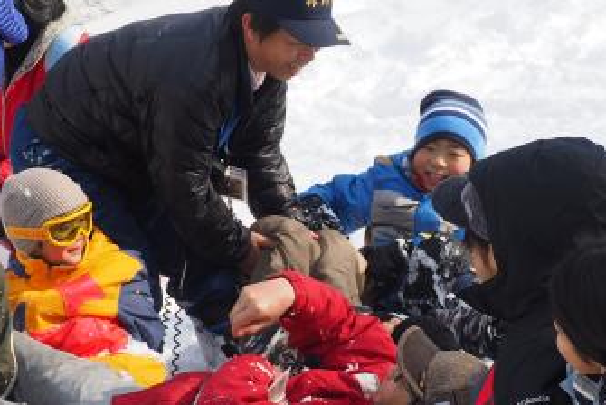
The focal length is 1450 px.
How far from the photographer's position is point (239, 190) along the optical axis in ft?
17.2

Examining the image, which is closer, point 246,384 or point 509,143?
point 246,384

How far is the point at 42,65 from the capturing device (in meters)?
5.85

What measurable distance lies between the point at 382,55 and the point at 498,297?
4749 millimetres

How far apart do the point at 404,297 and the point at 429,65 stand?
9.43 feet

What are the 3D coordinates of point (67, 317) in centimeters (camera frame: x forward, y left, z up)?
(478, 78, -38)

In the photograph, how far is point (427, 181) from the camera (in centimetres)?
518

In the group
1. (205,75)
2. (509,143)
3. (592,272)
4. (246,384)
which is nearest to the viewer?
(592,272)

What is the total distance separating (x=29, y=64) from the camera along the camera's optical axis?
5.80 m

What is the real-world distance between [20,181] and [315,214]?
3.86 feet

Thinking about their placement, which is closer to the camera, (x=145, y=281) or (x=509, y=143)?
(x=145, y=281)

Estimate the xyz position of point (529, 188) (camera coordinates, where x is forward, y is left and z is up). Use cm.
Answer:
(301, -47, 3)

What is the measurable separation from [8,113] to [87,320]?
1.43 metres

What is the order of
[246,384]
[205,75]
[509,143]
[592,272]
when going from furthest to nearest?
[509,143], [205,75], [246,384], [592,272]

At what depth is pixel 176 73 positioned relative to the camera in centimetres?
479

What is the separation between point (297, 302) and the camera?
4.04m

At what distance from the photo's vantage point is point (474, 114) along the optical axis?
521 cm

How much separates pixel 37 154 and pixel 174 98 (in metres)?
0.79

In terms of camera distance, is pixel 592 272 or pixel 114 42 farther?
pixel 114 42

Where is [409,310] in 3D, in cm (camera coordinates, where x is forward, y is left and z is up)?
(478, -35, -36)

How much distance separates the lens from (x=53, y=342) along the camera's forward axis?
4670mm

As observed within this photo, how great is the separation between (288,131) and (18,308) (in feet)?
8.64

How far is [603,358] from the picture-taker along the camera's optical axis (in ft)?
8.62
